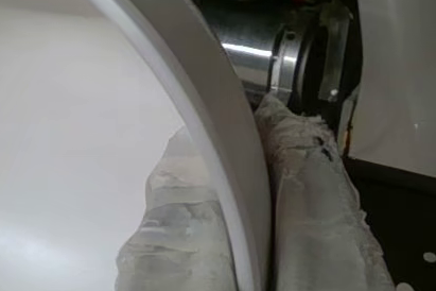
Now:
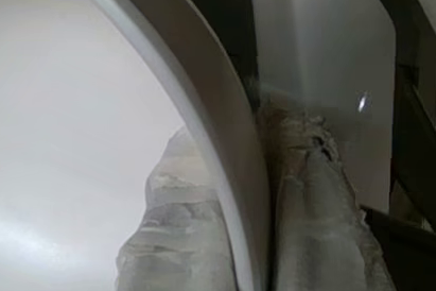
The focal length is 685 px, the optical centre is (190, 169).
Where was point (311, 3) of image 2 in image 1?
out of view
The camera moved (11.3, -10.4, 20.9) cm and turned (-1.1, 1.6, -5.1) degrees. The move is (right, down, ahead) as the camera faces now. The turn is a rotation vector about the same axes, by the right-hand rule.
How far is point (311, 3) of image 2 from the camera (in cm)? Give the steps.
Match in image 1: out of view, so can't triangulate
Estimated depth ≈ 42.0 cm
